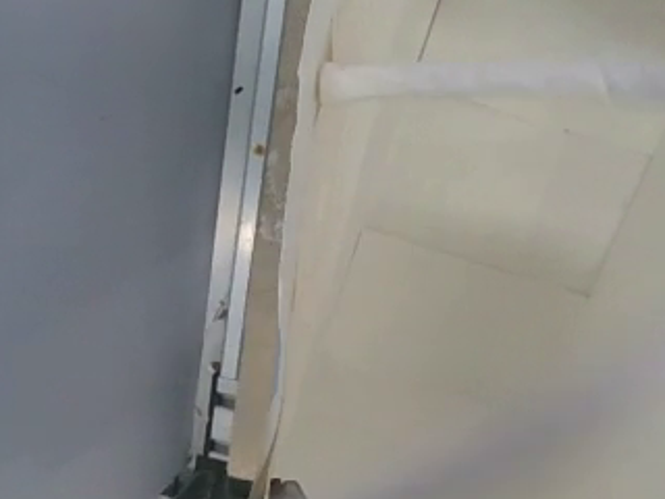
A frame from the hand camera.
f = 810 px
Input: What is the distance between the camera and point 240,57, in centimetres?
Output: Around 39.7cm.
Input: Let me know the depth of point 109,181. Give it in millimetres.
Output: It's about 301mm away.
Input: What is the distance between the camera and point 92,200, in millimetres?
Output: Approximately 291mm.
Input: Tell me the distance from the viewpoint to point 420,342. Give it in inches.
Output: Looks like 10.8in.
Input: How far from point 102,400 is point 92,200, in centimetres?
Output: Estimated: 9.4cm.
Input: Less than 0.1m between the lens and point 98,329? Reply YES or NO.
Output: NO.
